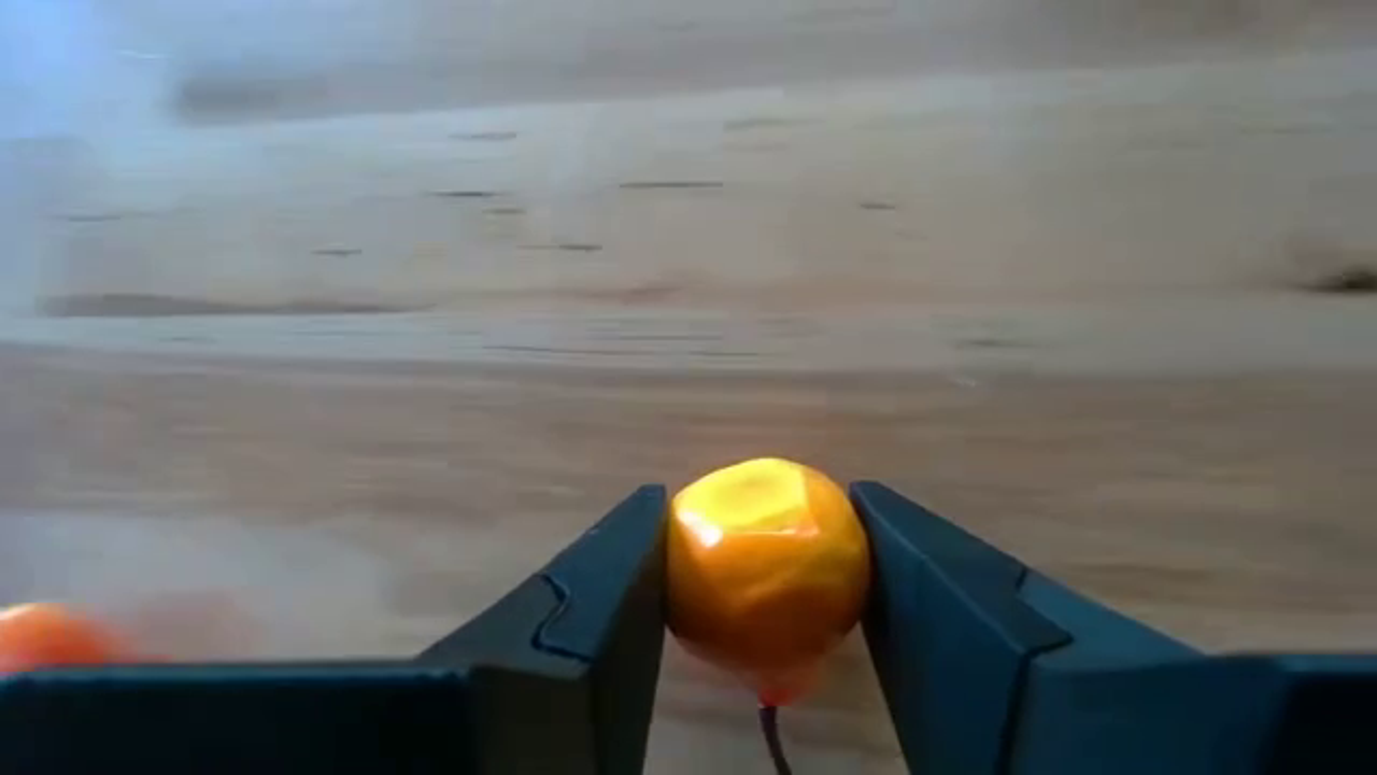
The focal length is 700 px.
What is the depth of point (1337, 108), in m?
0.122
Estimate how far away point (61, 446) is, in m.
0.153
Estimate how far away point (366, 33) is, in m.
0.165
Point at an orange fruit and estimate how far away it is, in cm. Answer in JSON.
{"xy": [767, 534], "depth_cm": 8.6}
